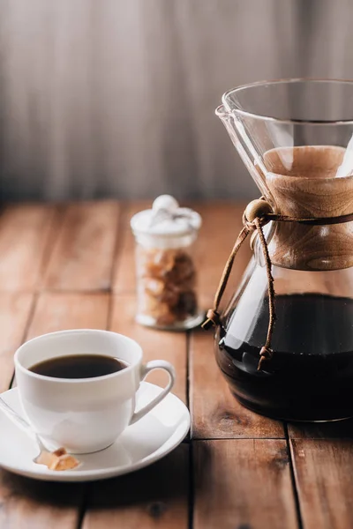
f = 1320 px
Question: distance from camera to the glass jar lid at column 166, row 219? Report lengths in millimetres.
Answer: 1176

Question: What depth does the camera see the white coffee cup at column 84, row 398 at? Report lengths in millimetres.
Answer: 866

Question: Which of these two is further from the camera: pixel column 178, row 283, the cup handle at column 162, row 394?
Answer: pixel column 178, row 283

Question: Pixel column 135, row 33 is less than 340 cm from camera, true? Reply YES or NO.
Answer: YES

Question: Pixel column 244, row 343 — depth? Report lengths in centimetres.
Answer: 95.1

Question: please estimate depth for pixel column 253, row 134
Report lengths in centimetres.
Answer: 93.9

